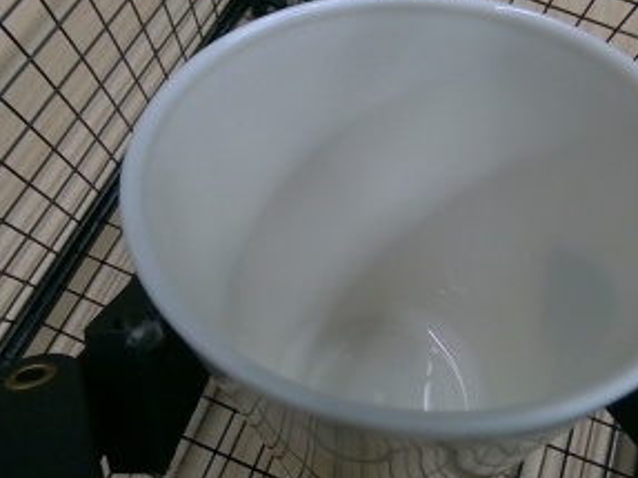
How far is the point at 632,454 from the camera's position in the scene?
0.152 metres

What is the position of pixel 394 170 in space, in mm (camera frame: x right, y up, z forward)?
(16, 14, 99)

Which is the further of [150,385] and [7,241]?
[7,241]

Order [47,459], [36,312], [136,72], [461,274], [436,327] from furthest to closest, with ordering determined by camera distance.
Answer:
[136,72], [36,312], [436,327], [461,274], [47,459]

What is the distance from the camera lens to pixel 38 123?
0.653 ft

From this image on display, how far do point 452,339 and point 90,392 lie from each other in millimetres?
97

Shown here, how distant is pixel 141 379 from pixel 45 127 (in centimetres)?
16.8

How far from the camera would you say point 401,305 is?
0.139 metres

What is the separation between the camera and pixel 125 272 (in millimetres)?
177

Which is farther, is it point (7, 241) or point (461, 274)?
point (7, 241)

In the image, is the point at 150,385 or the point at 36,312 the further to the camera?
the point at 36,312

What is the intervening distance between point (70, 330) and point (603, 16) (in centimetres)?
26.4

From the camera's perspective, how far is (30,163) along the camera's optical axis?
19.4 centimetres

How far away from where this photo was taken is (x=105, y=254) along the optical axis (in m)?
0.180

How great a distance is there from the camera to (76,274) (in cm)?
17.8

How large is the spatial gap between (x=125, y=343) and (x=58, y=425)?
13 mm

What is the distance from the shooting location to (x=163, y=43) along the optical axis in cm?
19.6

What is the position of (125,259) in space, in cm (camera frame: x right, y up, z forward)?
(-7.0, -0.7, 18.0)

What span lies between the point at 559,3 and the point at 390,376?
7.75 inches

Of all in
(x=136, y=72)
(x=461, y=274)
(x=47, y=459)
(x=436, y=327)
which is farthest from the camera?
(x=136, y=72)

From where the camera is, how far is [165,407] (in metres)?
0.074

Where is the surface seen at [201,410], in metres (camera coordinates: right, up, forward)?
(-0.039, -0.057, 0.162)

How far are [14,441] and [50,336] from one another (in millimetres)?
131
